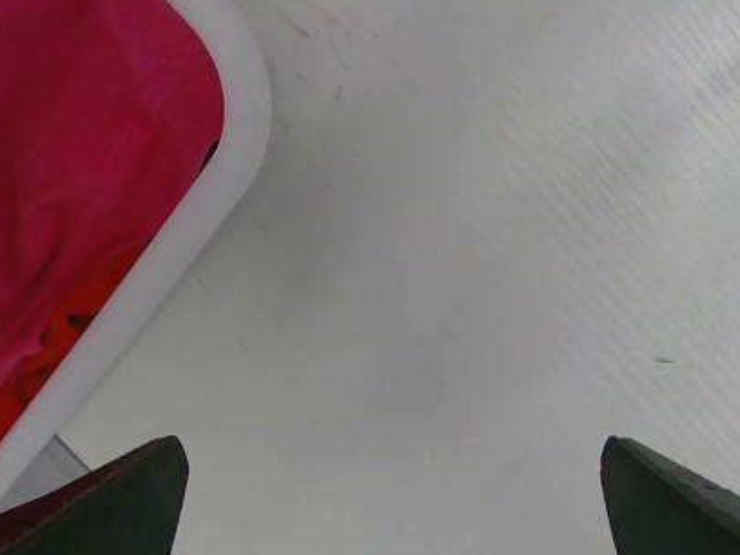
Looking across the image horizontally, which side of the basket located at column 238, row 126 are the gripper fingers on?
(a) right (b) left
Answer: a
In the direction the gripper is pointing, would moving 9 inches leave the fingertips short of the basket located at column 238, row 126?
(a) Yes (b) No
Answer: b
